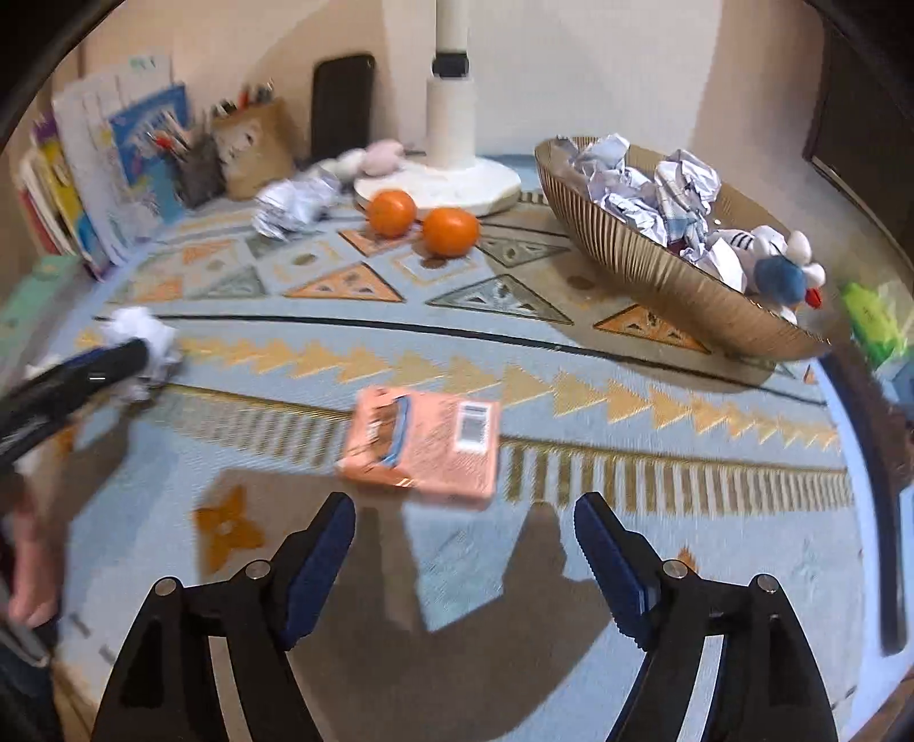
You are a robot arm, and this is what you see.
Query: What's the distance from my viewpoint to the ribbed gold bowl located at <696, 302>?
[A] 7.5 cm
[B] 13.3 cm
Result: [B] 13.3 cm
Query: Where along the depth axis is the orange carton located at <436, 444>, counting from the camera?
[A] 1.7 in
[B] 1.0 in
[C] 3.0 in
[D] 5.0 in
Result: [D] 5.0 in
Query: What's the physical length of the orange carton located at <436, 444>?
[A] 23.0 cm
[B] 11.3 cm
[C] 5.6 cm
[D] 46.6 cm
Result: [C] 5.6 cm
